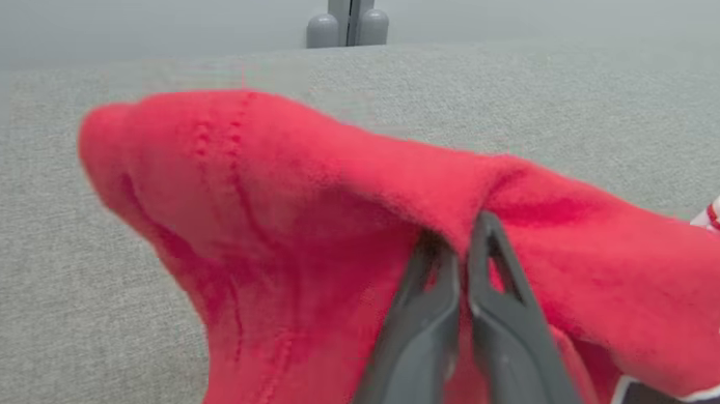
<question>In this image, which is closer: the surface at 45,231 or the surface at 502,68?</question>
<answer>The surface at 45,231</answer>
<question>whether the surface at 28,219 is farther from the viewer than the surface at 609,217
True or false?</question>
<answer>True</answer>
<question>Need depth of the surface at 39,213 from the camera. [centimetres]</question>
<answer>24.2 cm</answer>
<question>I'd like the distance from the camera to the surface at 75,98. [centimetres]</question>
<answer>29.7 cm</answer>
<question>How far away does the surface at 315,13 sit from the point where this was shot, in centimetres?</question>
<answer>52.7 cm</answer>
